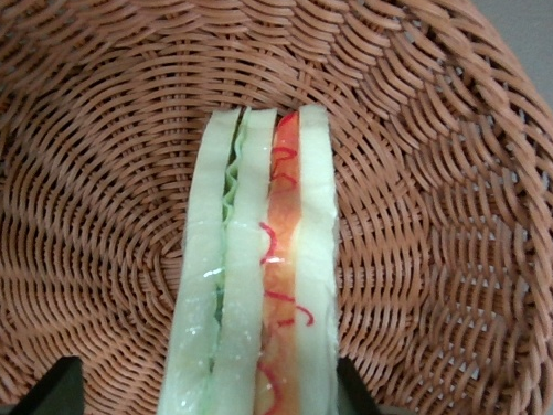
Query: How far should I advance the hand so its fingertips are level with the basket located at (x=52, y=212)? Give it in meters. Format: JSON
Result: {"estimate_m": 0.056}
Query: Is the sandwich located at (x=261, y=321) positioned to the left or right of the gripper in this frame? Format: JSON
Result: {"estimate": "right"}
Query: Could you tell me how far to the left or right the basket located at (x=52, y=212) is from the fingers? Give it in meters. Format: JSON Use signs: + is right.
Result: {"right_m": -0.080}
